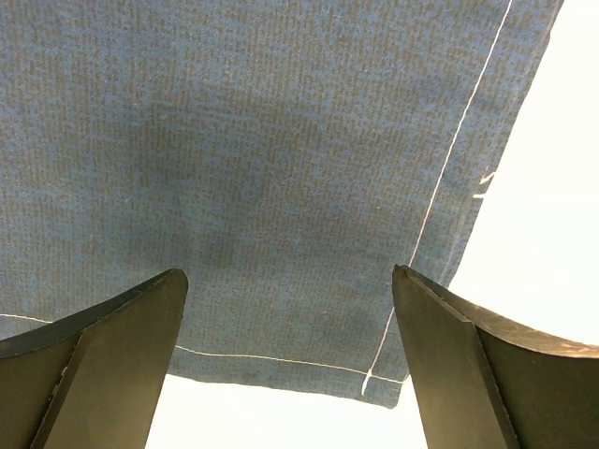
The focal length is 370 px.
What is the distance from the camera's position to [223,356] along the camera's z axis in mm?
184

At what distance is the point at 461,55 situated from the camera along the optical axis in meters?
0.129

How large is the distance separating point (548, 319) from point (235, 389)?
16.0 cm

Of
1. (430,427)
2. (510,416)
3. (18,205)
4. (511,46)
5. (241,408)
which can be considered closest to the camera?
(510,416)

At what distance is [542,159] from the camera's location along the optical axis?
5.70 inches

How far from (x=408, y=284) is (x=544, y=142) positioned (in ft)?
0.261

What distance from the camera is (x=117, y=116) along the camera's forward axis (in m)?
0.137

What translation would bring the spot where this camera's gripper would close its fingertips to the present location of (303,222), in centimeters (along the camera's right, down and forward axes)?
(0.6, -2.1, 0.5)

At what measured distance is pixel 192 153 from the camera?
0.143 meters

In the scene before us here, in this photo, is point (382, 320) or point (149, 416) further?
point (382, 320)

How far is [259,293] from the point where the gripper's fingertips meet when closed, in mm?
26

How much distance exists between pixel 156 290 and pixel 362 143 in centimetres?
9.0

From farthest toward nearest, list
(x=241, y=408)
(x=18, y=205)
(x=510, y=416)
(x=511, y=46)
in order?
1. (x=241, y=408)
2. (x=18, y=205)
3. (x=511, y=46)
4. (x=510, y=416)

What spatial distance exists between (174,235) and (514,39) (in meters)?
0.148

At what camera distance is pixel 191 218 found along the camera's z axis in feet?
0.503

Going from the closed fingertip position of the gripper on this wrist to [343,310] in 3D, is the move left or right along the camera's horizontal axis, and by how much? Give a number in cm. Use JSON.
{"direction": "right", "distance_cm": 2.5}

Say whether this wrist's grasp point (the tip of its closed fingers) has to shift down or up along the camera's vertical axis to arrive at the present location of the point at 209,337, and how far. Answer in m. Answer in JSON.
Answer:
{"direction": "down", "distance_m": 0.034}

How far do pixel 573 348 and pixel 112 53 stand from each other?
15.5cm

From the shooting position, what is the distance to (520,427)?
64mm

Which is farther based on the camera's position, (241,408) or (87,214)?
(241,408)

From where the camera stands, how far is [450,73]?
131mm

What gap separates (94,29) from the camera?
125 millimetres

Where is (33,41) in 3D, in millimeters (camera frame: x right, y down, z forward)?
(-92, -64, 126)

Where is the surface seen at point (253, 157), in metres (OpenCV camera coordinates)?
(-0.019, -0.027, 0.143)

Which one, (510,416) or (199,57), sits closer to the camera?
(510,416)

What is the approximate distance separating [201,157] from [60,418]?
97 millimetres

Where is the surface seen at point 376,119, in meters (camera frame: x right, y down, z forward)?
(0.028, -0.040, 0.137)
